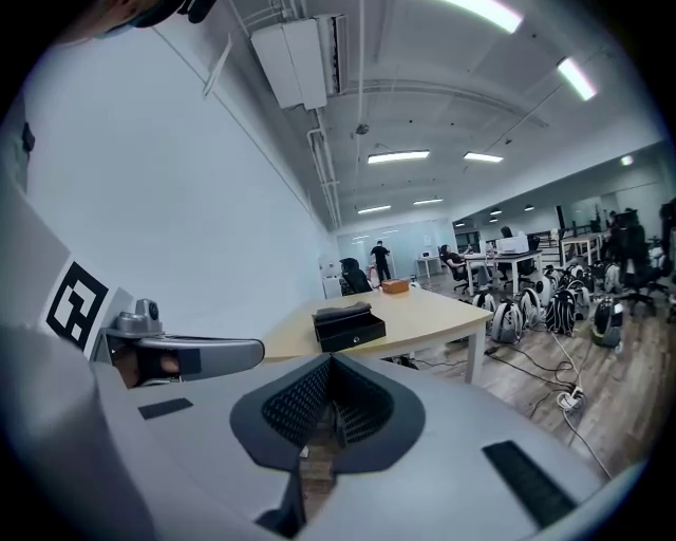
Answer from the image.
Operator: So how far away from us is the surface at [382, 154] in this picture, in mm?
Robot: 2365 mm
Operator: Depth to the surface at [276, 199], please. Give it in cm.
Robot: 138.2 cm
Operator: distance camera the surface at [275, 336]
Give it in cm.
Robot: 75.1 cm
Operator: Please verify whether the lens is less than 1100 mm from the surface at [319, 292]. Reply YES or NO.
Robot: NO
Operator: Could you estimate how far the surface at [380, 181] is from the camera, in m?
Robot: 4.235 m
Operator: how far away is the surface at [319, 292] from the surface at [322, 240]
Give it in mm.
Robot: 1576 mm
